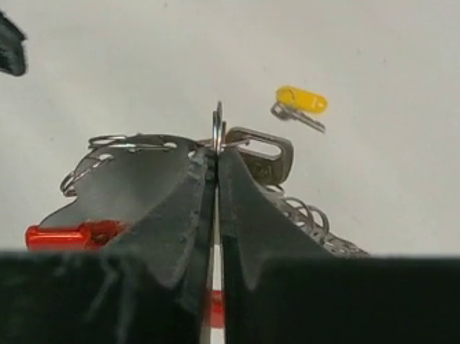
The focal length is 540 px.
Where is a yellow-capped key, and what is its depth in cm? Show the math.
Pixel: (293, 96)
Edge pixels: (276, 92), (326, 107)
Apparent size = √((326 - 276)² + (107 - 92)²) = 52 px
Real size ≈ 4.8 cm
Depth = focal length × real size / apparent size = 540 × 4.8 / 52 = 49.8 cm
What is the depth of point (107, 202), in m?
0.16
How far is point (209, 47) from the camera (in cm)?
54.2
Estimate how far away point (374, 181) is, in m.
0.46
